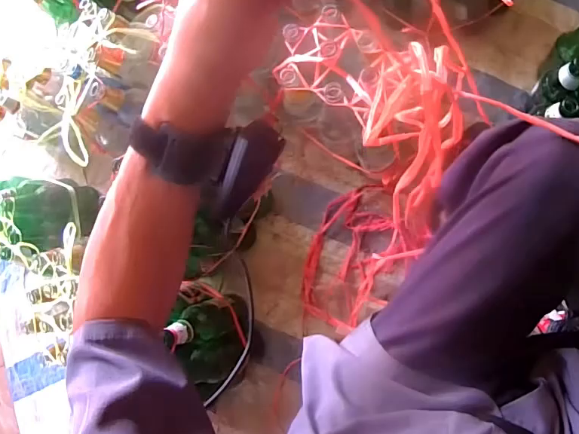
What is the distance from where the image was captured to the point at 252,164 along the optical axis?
0.321 m

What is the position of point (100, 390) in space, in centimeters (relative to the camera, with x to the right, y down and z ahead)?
(-13.1, 11.1, 27.2)

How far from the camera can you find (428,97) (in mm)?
356

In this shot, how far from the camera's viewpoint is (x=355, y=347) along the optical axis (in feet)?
1.512

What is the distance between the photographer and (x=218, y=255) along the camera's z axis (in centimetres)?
84.5

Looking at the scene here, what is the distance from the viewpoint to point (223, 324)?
80.0cm

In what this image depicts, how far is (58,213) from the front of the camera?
2.937ft

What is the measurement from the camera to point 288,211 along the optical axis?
907 mm

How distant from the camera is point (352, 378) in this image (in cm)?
44.3

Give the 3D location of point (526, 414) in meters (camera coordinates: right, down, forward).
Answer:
(0.209, 0.194, 0.371)

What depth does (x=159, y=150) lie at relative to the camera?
293 mm

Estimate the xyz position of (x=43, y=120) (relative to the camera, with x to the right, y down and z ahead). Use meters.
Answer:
(-0.574, -0.193, 0.932)
